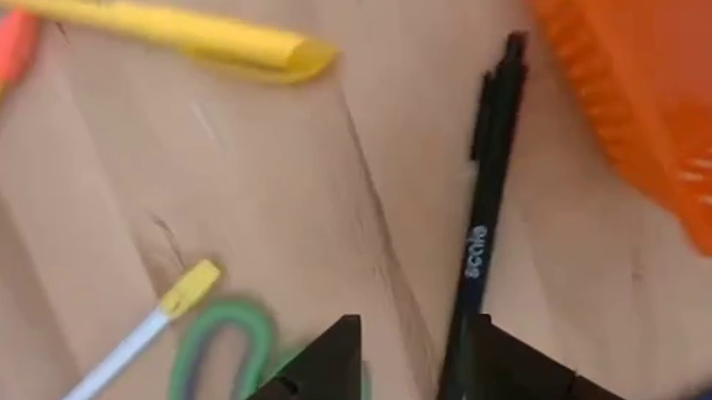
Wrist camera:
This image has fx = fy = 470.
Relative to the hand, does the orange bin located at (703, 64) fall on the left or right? right
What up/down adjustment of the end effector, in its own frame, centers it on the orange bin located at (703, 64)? 60 mm up
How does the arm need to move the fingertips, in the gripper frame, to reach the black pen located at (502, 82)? 33 mm right, 54 mm up, 72 mm forward
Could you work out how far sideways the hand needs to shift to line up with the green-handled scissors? 60 mm left
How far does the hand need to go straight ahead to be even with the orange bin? ~71 mm
